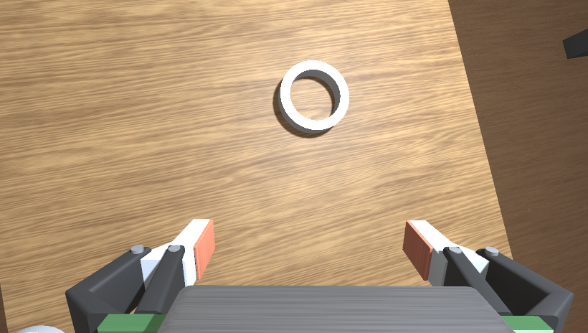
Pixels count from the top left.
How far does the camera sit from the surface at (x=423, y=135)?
45.8 cm
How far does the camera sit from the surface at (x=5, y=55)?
35.1 cm
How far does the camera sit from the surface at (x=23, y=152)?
34.5 cm
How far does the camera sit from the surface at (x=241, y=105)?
40.4 cm
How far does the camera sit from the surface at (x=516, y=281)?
10.1 cm
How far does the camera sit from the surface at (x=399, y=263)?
42.9 cm
